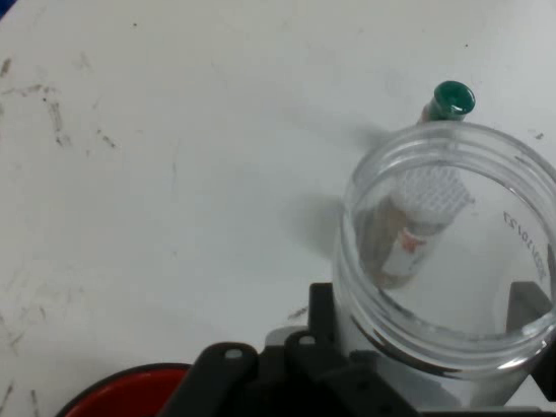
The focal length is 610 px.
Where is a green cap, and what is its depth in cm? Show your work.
Position in the image: (454, 100)
Edge pixels: (432, 100), (474, 100)
Apparent span = 474 - 432 = 42 px
Physical span ≈ 3.7 cm
Distance from the camera = focal length · physical span / apparent span = 610 · 3.7 / 42 = 53.7 cm
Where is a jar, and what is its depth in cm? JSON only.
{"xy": [416, 337], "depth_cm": 14.6}
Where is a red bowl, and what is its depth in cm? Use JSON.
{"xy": [136, 393], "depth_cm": 40.4}
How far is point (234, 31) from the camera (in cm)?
64.9
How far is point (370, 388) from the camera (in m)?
0.115
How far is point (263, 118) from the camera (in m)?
0.601
